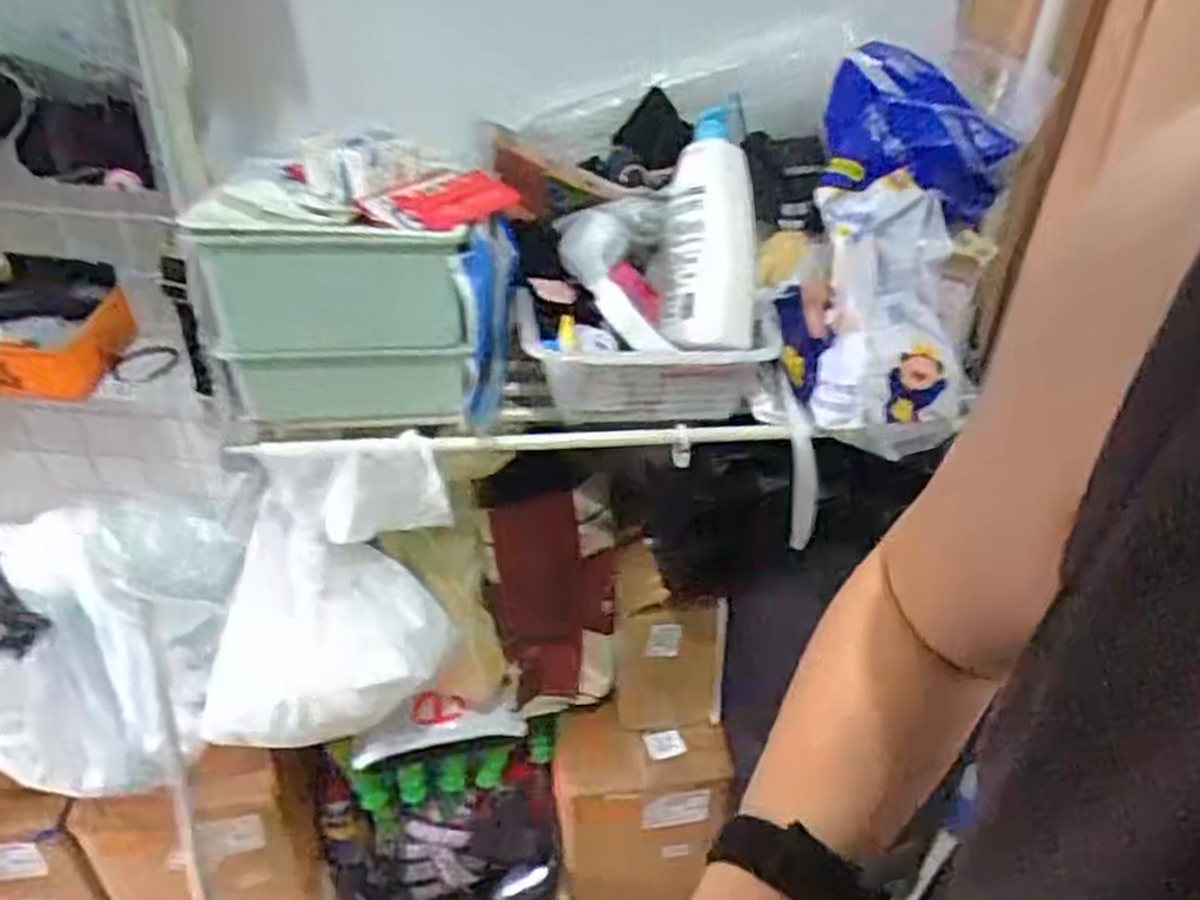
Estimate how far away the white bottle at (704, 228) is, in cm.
97.5
